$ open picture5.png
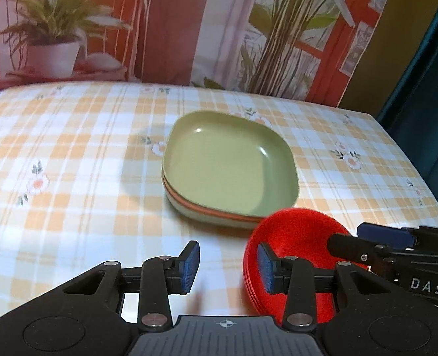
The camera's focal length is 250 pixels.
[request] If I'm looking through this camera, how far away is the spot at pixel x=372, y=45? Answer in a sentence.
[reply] The distance from the camera to the spot at pixel x=372, y=45 is 43.4cm.
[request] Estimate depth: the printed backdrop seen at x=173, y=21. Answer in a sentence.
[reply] The depth of the printed backdrop seen at x=173, y=21 is 39.1cm.
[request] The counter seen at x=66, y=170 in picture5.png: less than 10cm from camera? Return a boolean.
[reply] false
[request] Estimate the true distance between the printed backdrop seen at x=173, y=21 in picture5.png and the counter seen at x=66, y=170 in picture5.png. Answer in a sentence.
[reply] From the printed backdrop seen at x=173, y=21 in picture5.png to the counter seen at x=66, y=170 in picture5.png it is 33.1cm.
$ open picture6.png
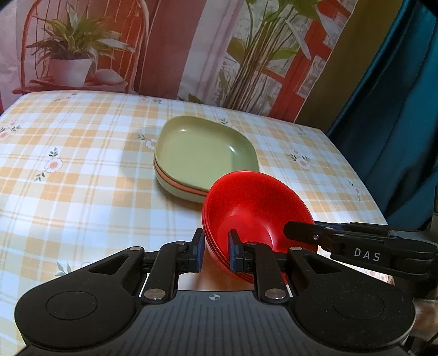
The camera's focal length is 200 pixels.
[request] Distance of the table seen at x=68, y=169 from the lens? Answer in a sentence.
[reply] Seen from the camera, the table seen at x=68, y=169 lies at a depth of 21.8cm.
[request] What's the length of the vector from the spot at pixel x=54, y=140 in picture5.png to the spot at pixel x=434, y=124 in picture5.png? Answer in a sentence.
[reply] Between the spot at pixel x=54, y=140 in picture5.png and the spot at pixel x=434, y=124 in picture5.png, the distance is 70.3cm.
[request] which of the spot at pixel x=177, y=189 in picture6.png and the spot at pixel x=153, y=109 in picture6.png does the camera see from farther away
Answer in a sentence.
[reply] From the camera's viewpoint, the farther of the spot at pixel x=177, y=189 in picture6.png and the spot at pixel x=153, y=109 in picture6.png is the spot at pixel x=153, y=109 in picture6.png.
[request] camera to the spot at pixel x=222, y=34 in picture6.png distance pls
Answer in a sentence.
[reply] The z-distance from the camera to the spot at pixel x=222, y=34 in picture6.png is 38.4cm.
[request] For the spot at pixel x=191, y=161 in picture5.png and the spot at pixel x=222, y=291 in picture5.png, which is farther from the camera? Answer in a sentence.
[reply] Checking the spot at pixel x=191, y=161 in picture5.png against the spot at pixel x=222, y=291 in picture5.png, the farther from the camera turns out to be the spot at pixel x=191, y=161 in picture5.png.
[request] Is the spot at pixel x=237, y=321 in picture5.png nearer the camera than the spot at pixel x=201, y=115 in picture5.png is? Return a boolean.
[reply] true
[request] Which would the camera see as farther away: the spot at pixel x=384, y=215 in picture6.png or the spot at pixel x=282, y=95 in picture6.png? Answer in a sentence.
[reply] Of the pair the spot at pixel x=384, y=215 in picture6.png and the spot at pixel x=282, y=95 in picture6.png, the one farther out is the spot at pixel x=282, y=95 in picture6.png.
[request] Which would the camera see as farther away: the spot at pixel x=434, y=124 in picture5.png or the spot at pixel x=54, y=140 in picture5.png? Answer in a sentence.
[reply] Measured from the camera, the farther of the spot at pixel x=434, y=124 in picture5.png and the spot at pixel x=54, y=140 in picture5.png is the spot at pixel x=434, y=124 in picture5.png.
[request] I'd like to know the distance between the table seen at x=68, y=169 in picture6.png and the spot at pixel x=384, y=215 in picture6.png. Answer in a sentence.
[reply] From the table seen at x=68, y=169 in picture6.png to the spot at pixel x=384, y=215 in picture6.png it is 64.6cm.
